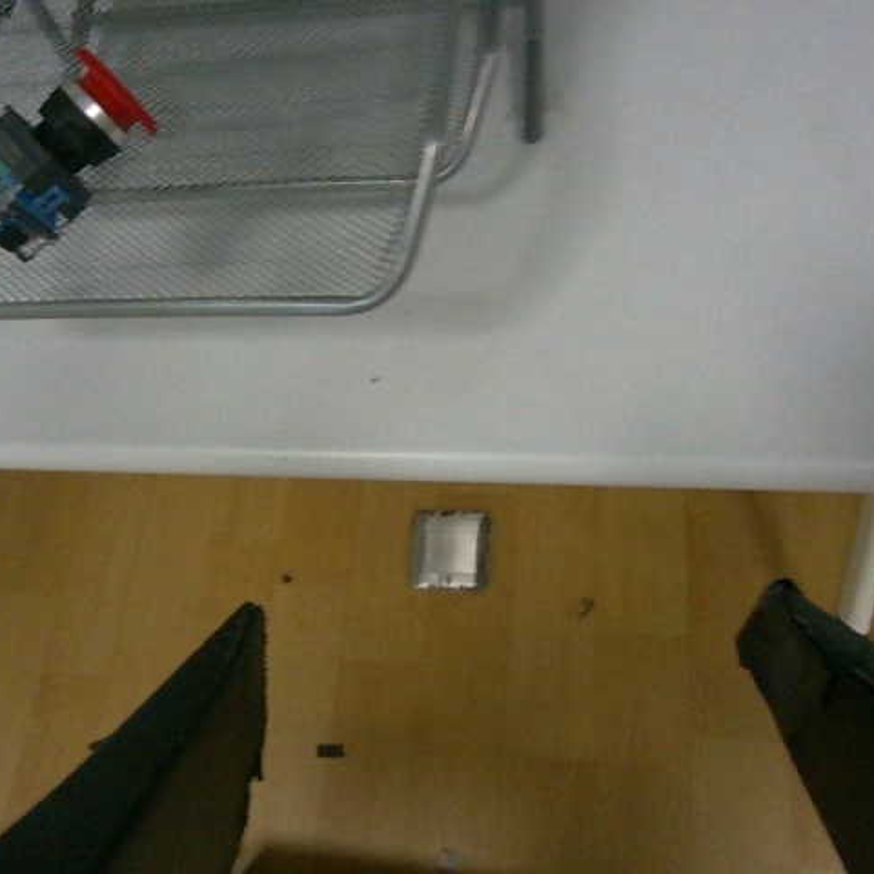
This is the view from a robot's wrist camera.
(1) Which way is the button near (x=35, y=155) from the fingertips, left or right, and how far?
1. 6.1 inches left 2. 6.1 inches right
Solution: 1
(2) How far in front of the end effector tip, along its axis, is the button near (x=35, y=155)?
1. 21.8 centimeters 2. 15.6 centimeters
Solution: 1
